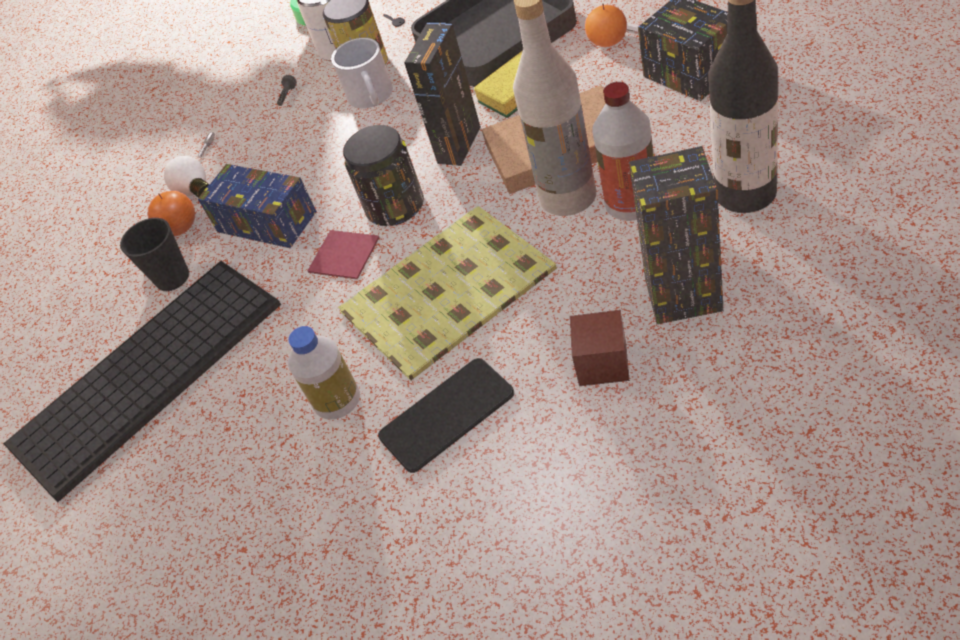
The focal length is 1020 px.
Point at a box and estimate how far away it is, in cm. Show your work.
Pixel: (258, 205)
Edge pixels: (203, 192), (312, 216)
Apparent span = sqrt((312 - 203)^2 + (216 - 192)^2) = 112 px
True span: about 15.0 cm
Distance = focal length * true span / apparent span = 1020 * 15.0 / 112 = 136.6 cm
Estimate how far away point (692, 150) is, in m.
1.06
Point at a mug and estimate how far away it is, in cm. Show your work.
Pixel: (364, 78)
Edge pixels: (340, 81), (384, 65)
Apparent span = sqrt((384 - 340)^2 + (81 - 65)^2) = 47 px
True span: about 7.0 cm
Distance = focal length * true span / apparent span = 1020 * 7.0 / 47 = 151.9 cm
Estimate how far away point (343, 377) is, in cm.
115.4
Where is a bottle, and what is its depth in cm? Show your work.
Pixel: (322, 374)
Edge pixels: (298, 384), (343, 359)
Apparent span = sqrt((343 - 298)^2 + (384 - 359)^2) = 51 px
True span: about 5.6 cm
Distance = focal length * true span / apparent span = 1020 * 5.6 / 51 = 112.0 cm
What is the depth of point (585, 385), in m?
1.14
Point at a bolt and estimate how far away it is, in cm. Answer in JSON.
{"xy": [287, 86], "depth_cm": 160.4}
